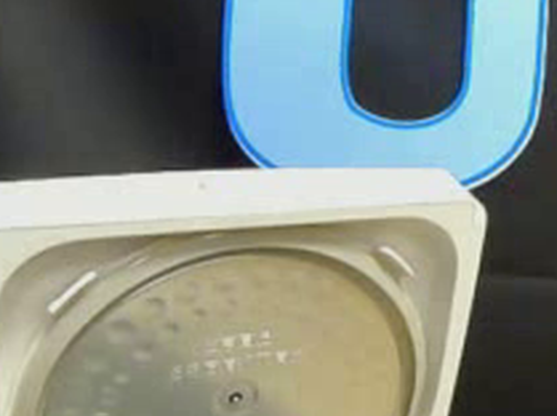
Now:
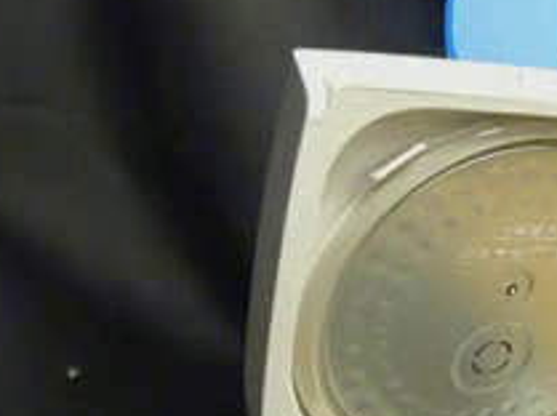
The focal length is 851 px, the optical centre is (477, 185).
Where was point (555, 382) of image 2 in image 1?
out of view
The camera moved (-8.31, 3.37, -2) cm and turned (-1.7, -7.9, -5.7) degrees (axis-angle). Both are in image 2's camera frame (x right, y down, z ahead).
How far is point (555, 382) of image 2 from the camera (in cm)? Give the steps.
Same point in image 1: out of view, so can't triangulate
Depth ≈ 44.4 cm
